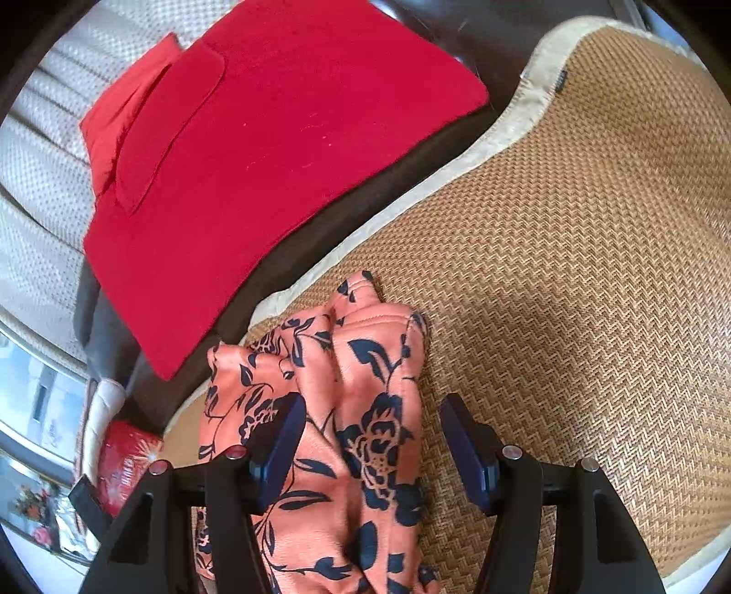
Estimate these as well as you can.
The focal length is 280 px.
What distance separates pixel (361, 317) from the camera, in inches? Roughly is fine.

Its depth is about 10in.

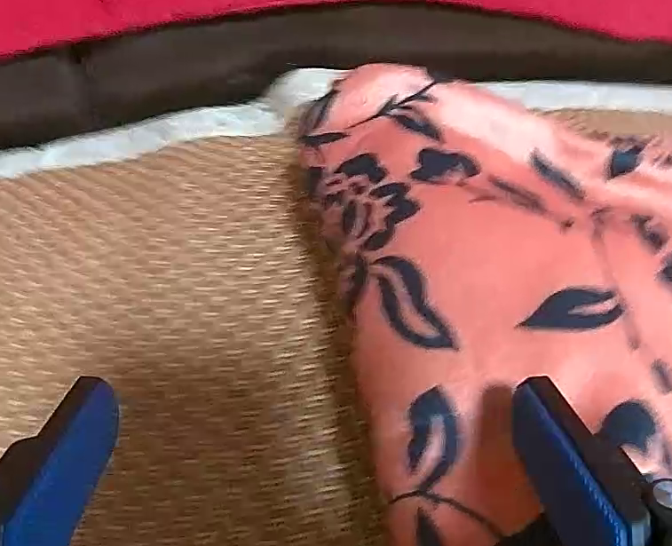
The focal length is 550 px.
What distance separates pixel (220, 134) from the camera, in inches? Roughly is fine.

Its depth is about 12in.

